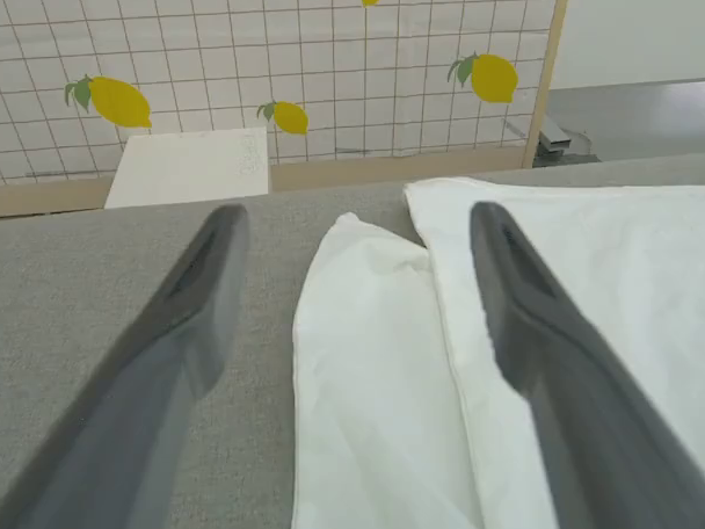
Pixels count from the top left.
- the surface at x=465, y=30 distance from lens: 83 centimetres.
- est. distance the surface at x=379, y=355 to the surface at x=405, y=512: 8 centimetres.
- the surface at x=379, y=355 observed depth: 30 centimetres.
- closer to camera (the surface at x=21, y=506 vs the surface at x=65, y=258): The surface at x=21, y=506.
